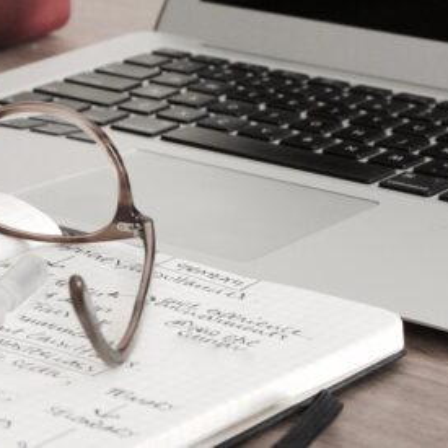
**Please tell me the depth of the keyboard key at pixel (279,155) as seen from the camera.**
It's roughly 932 mm from the lens.

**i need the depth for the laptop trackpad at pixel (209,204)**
About 886 mm.

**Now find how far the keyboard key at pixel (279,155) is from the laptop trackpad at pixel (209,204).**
Looks like 59 mm.

